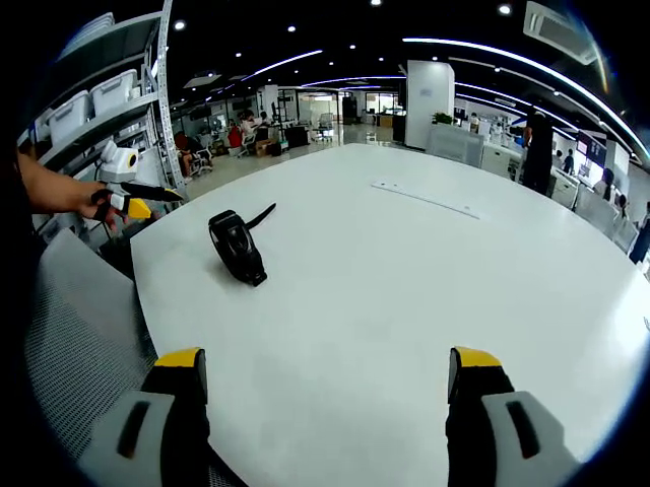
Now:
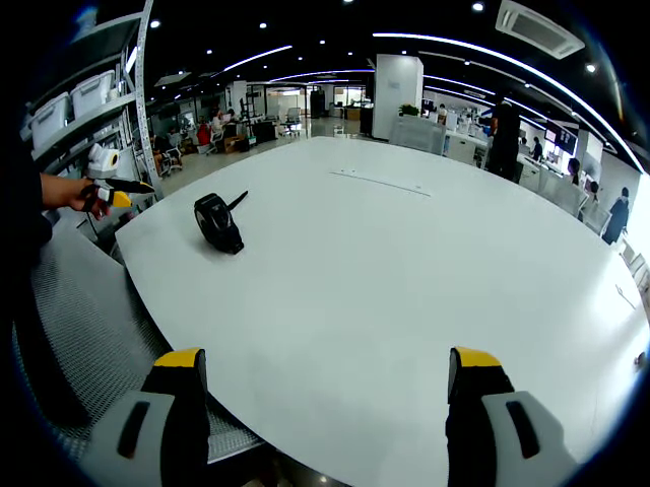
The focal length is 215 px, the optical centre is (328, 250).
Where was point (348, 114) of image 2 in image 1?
[381, 121]
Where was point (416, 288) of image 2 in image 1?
[466, 343]
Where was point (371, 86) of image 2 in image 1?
[403, 93]
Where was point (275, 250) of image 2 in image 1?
[303, 284]
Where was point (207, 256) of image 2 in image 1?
[224, 283]
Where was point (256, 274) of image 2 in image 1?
[278, 315]
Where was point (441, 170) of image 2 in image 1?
[483, 187]
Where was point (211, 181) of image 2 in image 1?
[240, 188]
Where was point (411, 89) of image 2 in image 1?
[443, 97]
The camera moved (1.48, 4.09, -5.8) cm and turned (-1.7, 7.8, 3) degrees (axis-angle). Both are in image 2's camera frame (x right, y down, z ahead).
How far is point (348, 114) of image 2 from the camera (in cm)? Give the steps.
Same point in image 1: (381, 121)
Lens distortion: too large to triangulate
Depth by eye ≈ 525.3 cm
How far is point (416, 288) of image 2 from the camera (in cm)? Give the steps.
Same point in image 1: (466, 343)
Lens distortion: too large to triangulate
Depth by eye ≈ 27.1 cm
